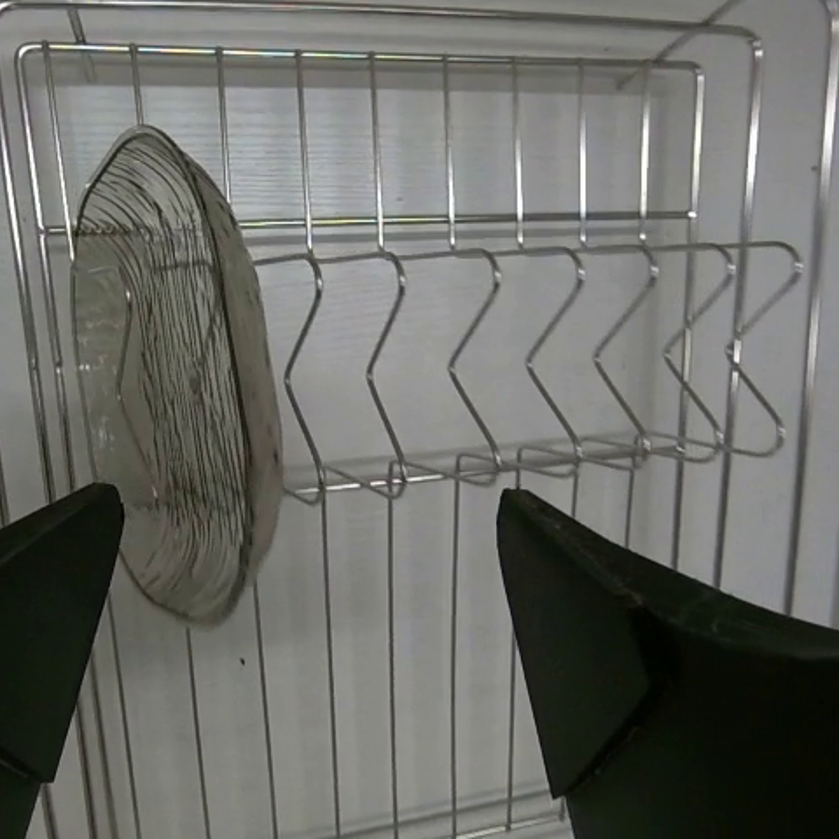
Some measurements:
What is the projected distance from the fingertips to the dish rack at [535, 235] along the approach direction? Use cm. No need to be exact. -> 19
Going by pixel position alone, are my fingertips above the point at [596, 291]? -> no
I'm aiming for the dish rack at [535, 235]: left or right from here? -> right
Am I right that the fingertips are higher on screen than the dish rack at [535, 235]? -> no
